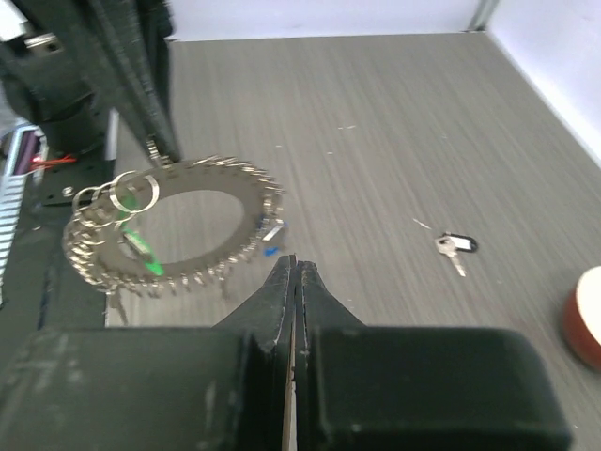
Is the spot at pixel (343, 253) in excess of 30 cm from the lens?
yep
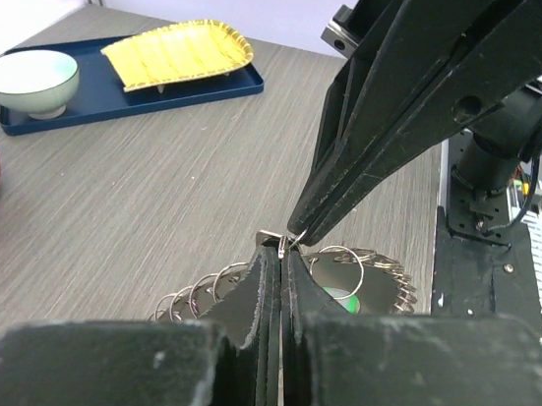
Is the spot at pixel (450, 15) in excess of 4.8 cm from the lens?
yep
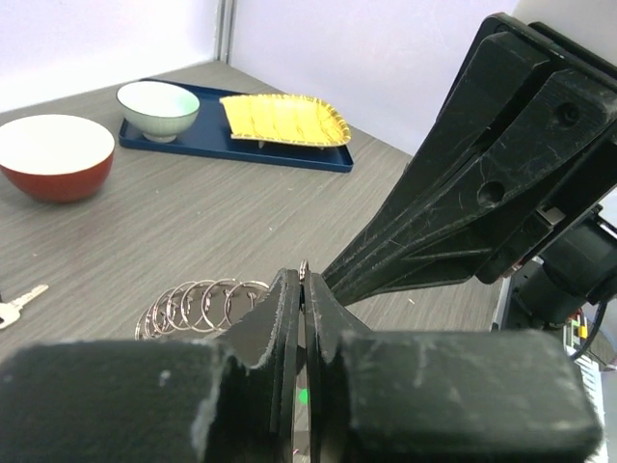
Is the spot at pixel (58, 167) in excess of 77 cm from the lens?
nope
